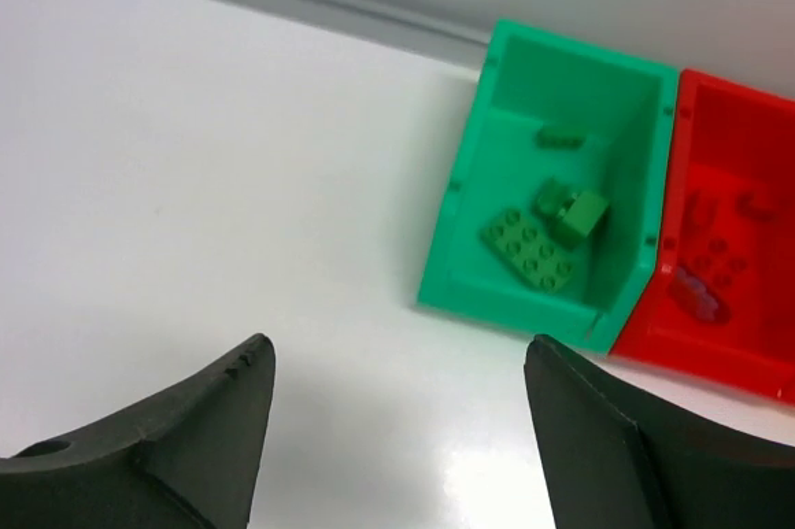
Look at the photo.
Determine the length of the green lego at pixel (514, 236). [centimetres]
around 6.4 centimetres
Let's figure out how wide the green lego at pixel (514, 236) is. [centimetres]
About 3.4 centimetres.
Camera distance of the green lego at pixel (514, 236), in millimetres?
The camera is 364 millimetres from the green lego at pixel (514, 236).
